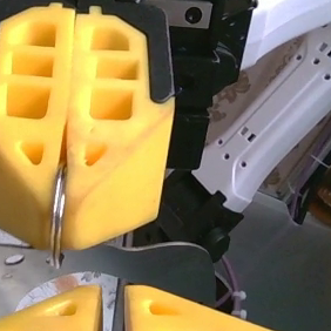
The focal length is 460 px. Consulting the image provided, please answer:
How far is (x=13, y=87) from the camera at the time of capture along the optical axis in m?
0.103

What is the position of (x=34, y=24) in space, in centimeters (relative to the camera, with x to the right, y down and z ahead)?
(-3.4, -3.7, 11.5)

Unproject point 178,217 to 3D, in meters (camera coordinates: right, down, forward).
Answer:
(0.012, 0.052, 0.467)

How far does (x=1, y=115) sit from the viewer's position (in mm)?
97

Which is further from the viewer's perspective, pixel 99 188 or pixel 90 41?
pixel 90 41

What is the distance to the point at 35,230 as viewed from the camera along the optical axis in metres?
0.094

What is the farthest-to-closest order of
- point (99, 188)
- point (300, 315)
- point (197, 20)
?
point (300, 315) > point (197, 20) > point (99, 188)

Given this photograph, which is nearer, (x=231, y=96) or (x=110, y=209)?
(x=110, y=209)

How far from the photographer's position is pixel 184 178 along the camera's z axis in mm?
468

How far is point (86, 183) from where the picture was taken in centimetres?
9.2

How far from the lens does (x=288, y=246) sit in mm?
748

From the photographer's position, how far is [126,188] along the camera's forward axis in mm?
102

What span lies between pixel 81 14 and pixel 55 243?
6.6cm

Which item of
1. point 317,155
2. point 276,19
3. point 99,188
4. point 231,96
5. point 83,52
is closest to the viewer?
point 99,188

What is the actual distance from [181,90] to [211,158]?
30.0 centimetres

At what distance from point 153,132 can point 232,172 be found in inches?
14.01

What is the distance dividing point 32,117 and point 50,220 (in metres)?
0.028

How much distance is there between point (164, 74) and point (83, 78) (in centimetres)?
2.0

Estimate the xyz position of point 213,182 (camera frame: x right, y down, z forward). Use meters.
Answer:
(0.045, 0.016, 0.459)

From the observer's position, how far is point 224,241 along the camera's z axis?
18.58 inches

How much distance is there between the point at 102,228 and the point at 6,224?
22 millimetres

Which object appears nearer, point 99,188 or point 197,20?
point 99,188

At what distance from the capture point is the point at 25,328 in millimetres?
72
